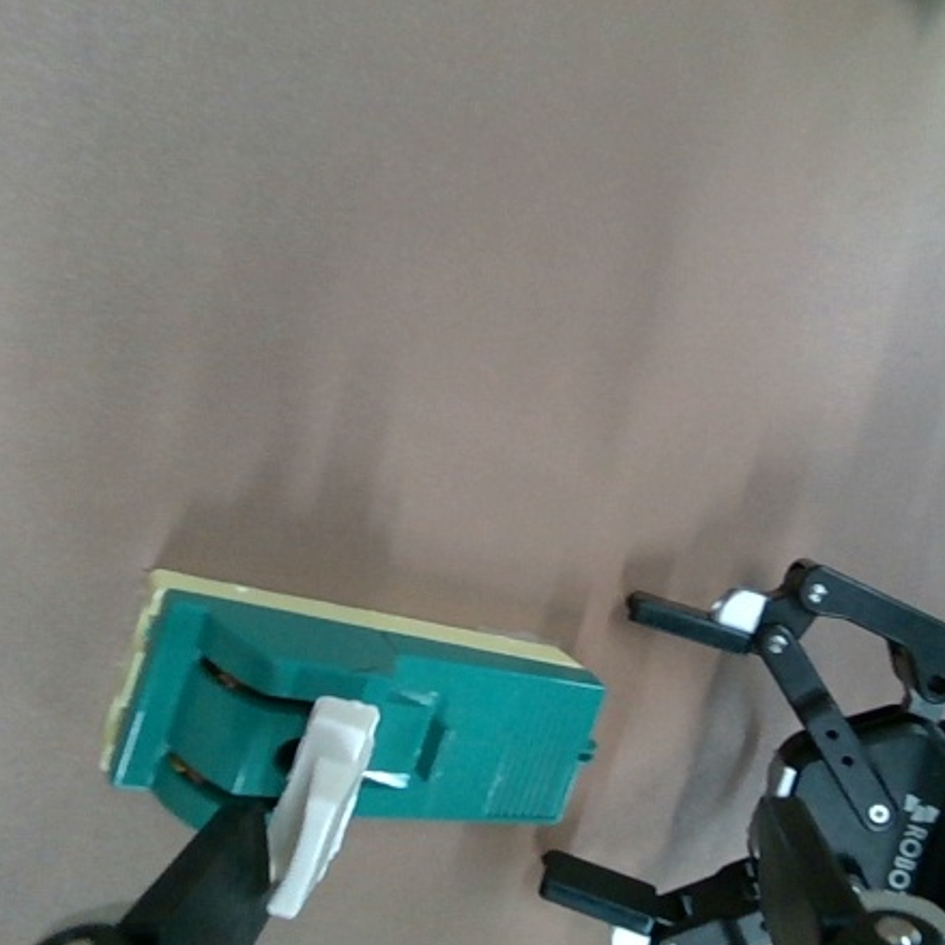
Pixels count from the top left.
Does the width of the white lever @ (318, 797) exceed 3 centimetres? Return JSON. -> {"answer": false}
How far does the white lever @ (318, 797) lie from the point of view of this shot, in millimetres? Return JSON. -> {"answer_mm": 148}
